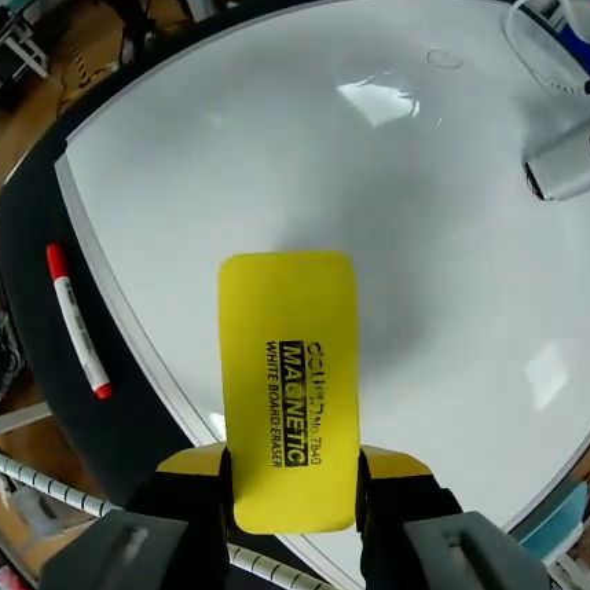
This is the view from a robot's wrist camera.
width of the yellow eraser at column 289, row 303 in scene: 0.042 meters
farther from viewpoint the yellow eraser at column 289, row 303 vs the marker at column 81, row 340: the marker
